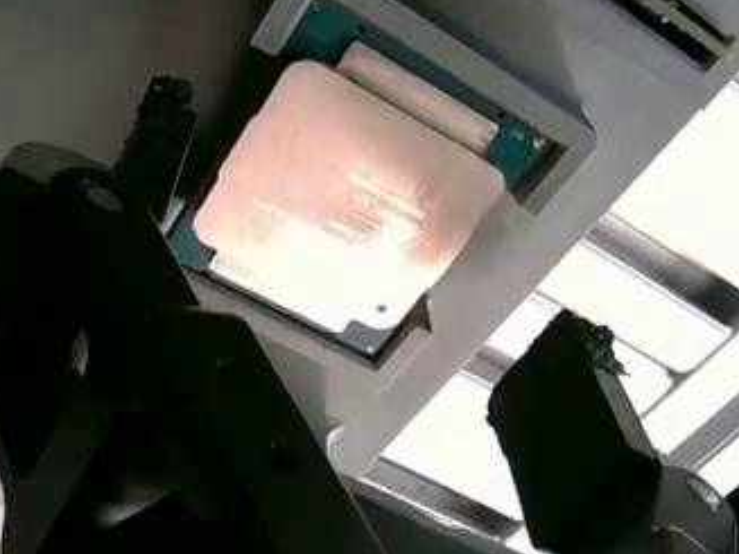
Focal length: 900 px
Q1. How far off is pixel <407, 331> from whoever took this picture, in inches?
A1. 6.8

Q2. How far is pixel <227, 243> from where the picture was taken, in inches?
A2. 6.1

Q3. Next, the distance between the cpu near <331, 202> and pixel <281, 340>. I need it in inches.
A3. 1.3

